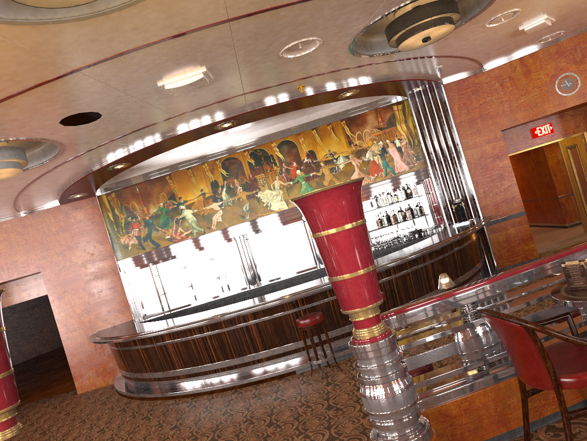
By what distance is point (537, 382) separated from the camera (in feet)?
8.09

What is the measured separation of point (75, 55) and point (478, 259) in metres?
7.02

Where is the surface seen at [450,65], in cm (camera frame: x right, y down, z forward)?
(251, -258, 812)

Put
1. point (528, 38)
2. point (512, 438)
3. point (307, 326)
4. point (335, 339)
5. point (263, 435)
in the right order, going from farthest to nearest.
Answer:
point (528, 38), point (335, 339), point (307, 326), point (263, 435), point (512, 438)

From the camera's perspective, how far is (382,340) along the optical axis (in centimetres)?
243

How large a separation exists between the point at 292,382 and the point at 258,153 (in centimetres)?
479

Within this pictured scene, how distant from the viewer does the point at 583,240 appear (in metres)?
9.68

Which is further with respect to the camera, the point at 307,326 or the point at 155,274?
the point at 155,274

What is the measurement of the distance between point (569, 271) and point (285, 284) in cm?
702

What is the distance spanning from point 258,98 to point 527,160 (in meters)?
8.74

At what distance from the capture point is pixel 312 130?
9694mm

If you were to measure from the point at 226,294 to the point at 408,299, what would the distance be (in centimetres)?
405

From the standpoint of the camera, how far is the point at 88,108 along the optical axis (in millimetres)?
5088

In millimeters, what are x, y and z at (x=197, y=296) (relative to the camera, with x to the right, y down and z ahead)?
(-1903, 1366, 10075)

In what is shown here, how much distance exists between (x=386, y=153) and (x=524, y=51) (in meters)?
2.90

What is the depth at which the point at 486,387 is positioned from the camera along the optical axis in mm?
2849

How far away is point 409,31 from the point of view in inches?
211

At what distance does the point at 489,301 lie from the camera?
2991mm

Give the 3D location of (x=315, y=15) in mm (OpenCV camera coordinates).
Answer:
(195, -1865, 4483)

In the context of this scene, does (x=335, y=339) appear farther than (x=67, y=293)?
No

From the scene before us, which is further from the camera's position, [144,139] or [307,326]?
[144,139]

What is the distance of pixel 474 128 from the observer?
9253 mm

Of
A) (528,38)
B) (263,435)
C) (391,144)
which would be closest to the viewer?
(263,435)
